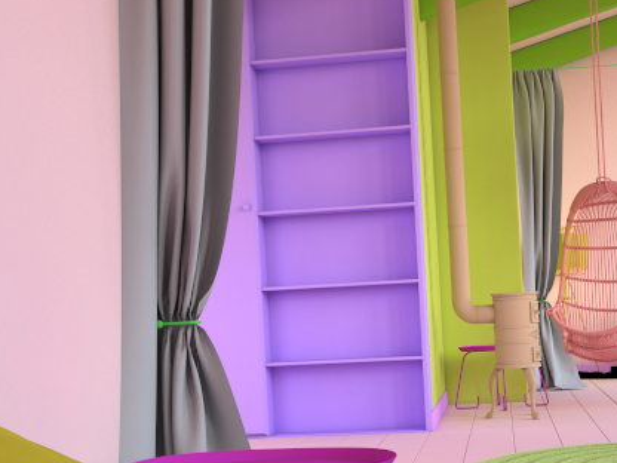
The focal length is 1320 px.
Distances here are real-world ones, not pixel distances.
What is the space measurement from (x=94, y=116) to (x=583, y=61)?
420 inches

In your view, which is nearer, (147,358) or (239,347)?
(147,358)

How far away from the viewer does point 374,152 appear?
8350mm

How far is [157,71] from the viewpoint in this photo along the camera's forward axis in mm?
3609

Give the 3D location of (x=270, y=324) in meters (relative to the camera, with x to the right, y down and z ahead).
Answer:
(-0.24, 0.59, 8.39)

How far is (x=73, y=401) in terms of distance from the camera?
300cm

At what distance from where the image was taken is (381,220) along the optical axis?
8.32 m

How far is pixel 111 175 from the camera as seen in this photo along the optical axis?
11.3 ft

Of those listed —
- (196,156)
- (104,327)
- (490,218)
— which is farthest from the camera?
(490,218)

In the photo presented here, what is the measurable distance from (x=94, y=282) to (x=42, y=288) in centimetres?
37

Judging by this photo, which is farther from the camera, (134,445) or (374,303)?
(374,303)

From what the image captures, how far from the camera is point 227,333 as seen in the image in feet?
26.8

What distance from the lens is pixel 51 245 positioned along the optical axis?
2926 mm

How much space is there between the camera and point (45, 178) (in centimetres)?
292

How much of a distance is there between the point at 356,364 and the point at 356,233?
825 millimetres

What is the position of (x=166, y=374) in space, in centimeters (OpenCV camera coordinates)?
(-38, 39, 353)

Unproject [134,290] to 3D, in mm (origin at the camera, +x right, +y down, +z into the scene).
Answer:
(-459, 155, 3454)

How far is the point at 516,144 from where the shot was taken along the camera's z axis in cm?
1153

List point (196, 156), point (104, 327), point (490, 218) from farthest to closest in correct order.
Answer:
1. point (490, 218)
2. point (196, 156)
3. point (104, 327)

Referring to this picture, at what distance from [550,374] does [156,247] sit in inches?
318

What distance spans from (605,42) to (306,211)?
6.05m

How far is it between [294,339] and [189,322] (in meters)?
4.84

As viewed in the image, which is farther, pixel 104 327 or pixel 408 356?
pixel 408 356
